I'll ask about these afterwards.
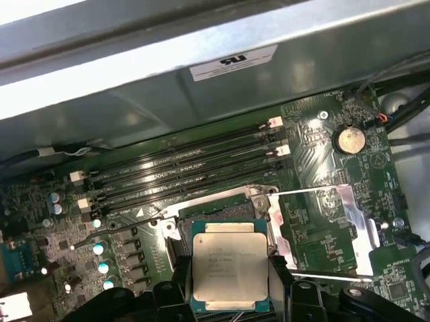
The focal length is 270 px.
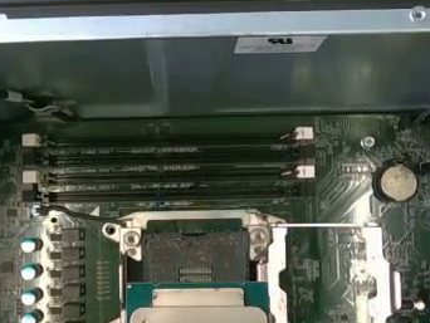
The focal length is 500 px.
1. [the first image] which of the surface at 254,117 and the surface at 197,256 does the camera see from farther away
The surface at 254,117
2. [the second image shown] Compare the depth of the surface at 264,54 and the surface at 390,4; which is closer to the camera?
The surface at 390,4
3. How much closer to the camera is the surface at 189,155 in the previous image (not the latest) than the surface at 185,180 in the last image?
7.7 centimeters
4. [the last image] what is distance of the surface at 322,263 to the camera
About 28.3 centimeters
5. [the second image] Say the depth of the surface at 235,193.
About 28.1 centimeters
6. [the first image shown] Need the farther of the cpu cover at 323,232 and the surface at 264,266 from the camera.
The cpu cover at 323,232
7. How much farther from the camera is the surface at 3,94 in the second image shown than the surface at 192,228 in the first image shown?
7.4 centimeters
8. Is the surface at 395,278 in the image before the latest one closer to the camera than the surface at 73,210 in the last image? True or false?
True
